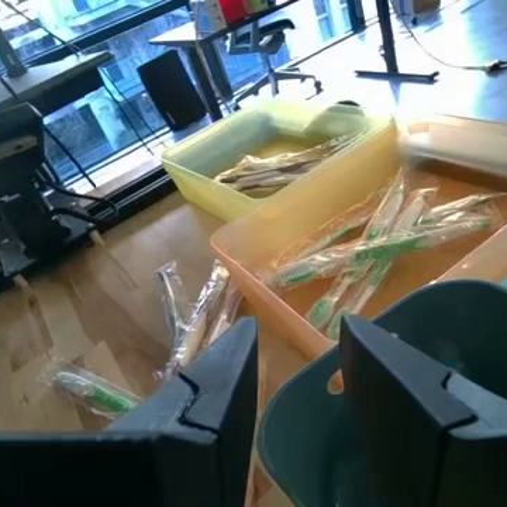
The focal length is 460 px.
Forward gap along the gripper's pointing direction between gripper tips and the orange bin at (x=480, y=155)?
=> approximately 32.6 centimetres
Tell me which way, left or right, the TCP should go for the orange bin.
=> right
